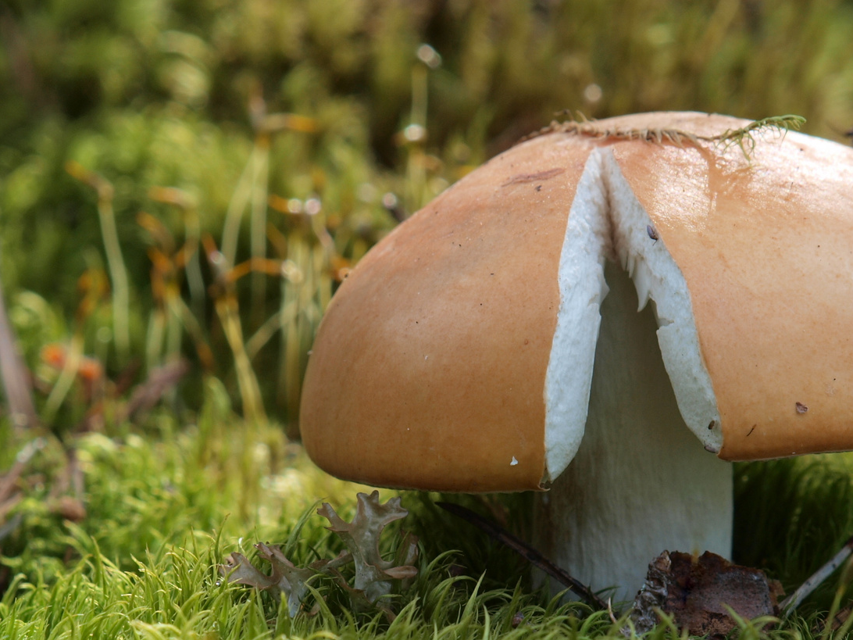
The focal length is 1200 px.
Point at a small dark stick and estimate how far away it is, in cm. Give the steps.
Pixel: (525, 552)
Edge pixels: (439, 502), (608, 608)
Size in the image = sqrt((608 - 439)^2 + (608 - 502)^2) = 199 px
Actual size: about 2.1 cm
Distance from the camera = focal length * actual size / size in the image = 1200 * 2.1 / 199 = 12.7 cm
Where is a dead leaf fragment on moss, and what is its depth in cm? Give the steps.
Pixel: (704, 594)
Edge pixels: (636, 594), (781, 594)
Size in the image = 781 - 636 = 145 px
Actual size: about 1.4 cm
Distance from the camera = focal length * actual size / size in the image = 1200 * 1.4 / 145 = 11.6 cm
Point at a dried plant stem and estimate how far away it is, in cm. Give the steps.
Pixel: (673, 133)
Edge pixels: (527, 137), (804, 121)
Size in the image = sqrt((804 - 527)^2 + (137 - 121)^2) = 277 px
Actual size: about 2.8 cm
Distance from the camera = focal length * actual size / size in the image = 1200 * 2.8 / 277 = 12.1 cm
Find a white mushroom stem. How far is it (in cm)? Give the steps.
Pixel: (627, 401)
Edge pixels: (607, 151), (630, 599)
Size in the image = sqrt((630 - 607)^2 + (599 - 151)^2) = 449 px
Actual size: about 4.6 cm
Distance from the camera = focal length * actual size / size in the image = 1200 * 4.6 / 449 = 12.3 cm
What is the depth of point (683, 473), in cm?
12.7
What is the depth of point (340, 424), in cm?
11.5
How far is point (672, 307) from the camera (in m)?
0.11
